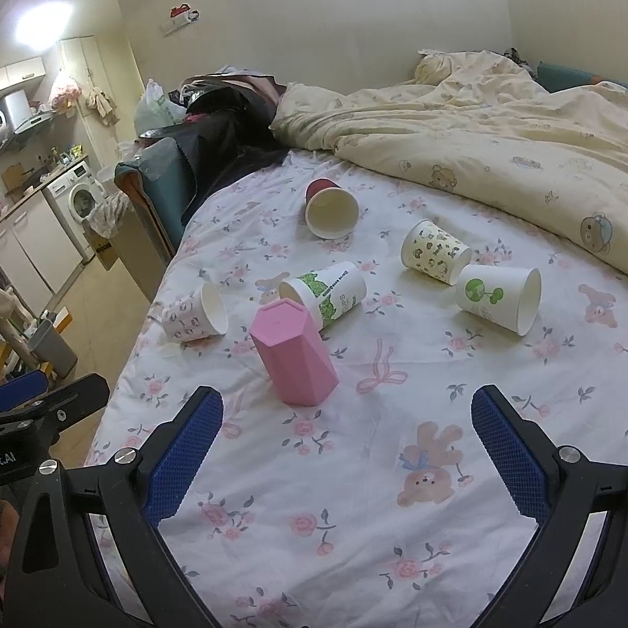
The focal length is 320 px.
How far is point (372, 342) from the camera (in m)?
0.340
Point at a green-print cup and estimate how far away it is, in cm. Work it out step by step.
Location: (329, 293)
Endpoints: (311, 271), (342, 314)
Apparent span = √((342 - 311)² + (314 - 271)²) = 53 px
True span ≈ 5.8 cm
Depth = focal length · true span / apparent span = 320 · 5.8 / 53 = 35.0 cm
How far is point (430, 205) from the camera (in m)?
0.515
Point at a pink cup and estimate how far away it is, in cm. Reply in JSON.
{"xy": [292, 349], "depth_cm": 24.9}
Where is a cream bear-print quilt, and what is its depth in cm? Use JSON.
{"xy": [593, 165], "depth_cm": 40.9}
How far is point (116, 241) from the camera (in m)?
0.828
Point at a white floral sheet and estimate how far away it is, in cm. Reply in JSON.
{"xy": [300, 521], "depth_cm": 20.9}
